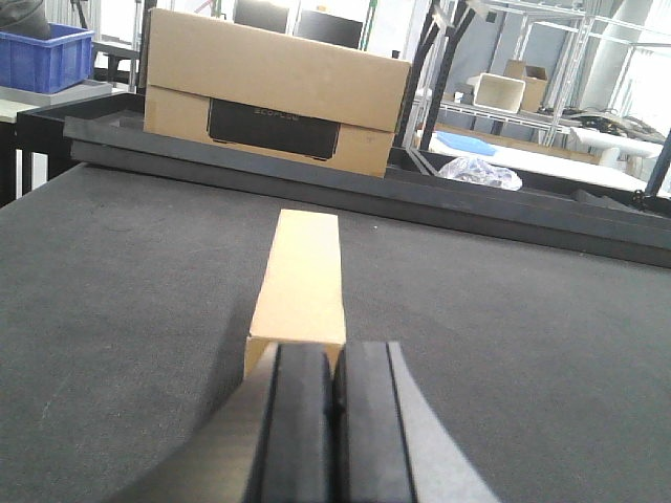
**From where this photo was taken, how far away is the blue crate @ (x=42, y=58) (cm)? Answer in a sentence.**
From the look of it, the blue crate @ (x=42, y=58) is 151.5 cm from the camera.

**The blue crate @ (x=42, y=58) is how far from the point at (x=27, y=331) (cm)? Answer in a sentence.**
The segment joining the point at (x=27, y=331) and the blue crate @ (x=42, y=58) has a length of 130.0 cm.

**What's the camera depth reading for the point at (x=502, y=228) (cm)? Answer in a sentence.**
The distance from the camera to the point at (x=502, y=228) is 104.5 cm.

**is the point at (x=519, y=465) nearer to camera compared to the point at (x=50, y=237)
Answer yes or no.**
Yes.

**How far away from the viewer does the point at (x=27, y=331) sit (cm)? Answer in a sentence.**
The distance between the camera and the point at (x=27, y=331) comes out to 49.1 cm.

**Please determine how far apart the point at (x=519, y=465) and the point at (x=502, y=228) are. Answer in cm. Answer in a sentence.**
As the crow flies, the point at (x=519, y=465) to the point at (x=502, y=228) is 65.2 cm.

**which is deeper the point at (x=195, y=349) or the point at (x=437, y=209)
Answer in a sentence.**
Between the point at (x=195, y=349) and the point at (x=437, y=209), the one lying at greater depth is the point at (x=437, y=209).

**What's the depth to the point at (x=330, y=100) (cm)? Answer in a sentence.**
The scene depth at the point at (x=330, y=100) is 97.4 cm.

